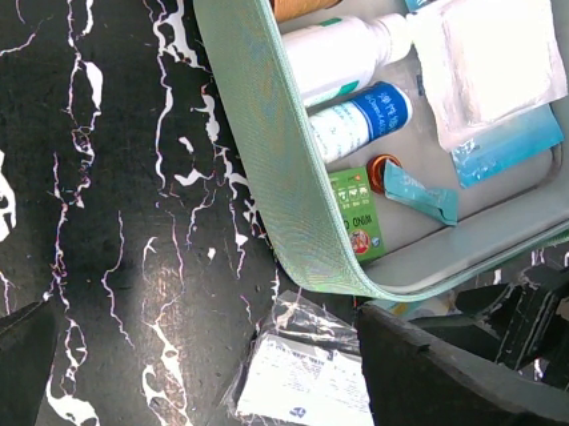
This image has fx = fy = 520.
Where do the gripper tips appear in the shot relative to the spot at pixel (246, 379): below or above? In the shot, the gripper tips are above the spot at pixel (246, 379).
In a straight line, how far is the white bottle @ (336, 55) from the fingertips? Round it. It measures 20 centimeters.
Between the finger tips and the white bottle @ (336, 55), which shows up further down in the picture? In the picture, the finger tips appear further down.
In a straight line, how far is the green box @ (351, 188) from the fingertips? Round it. It measures 20 centimeters.
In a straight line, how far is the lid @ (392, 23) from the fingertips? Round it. It measures 25 centimeters.
